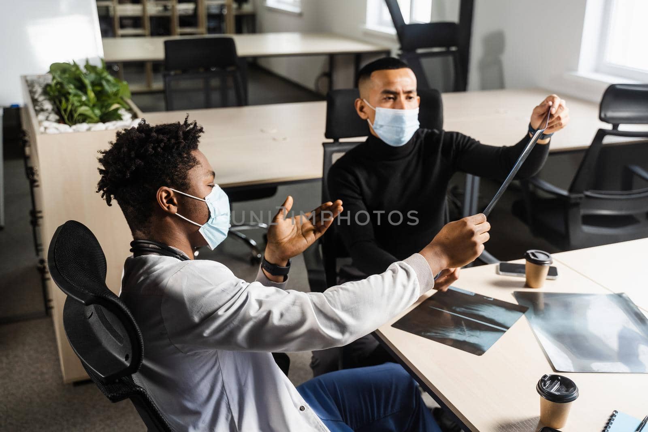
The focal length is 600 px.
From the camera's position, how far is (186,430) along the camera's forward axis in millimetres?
1056

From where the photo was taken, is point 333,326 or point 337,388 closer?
point 333,326

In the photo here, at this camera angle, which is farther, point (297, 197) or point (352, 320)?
point (297, 197)

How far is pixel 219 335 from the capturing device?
3.24 feet

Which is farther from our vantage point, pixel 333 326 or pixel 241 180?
pixel 241 180

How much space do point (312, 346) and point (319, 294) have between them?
9cm

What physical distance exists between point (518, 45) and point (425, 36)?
658 millimetres

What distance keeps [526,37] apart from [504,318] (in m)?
3.12

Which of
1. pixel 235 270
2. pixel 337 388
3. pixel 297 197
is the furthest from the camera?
pixel 297 197

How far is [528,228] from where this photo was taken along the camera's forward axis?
148 inches

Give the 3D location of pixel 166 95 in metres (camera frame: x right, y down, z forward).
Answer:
(-0.93, -0.71, 3.54)

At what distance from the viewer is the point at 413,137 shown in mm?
2012

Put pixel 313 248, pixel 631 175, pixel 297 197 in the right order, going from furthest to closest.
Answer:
1. pixel 297 197
2. pixel 631 175
3. pixel 313 248

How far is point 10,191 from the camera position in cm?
435

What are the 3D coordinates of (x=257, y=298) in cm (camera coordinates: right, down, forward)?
(-11, 14, 102)

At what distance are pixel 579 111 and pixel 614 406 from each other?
8.26 ft

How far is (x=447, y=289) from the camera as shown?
1566mm

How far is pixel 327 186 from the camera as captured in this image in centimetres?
205

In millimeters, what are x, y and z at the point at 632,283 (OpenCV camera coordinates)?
(821, 180, 1603)

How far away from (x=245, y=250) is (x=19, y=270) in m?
1.19

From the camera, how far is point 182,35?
8141 mm

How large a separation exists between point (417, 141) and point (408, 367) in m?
0.95

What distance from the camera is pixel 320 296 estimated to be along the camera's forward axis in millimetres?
1041
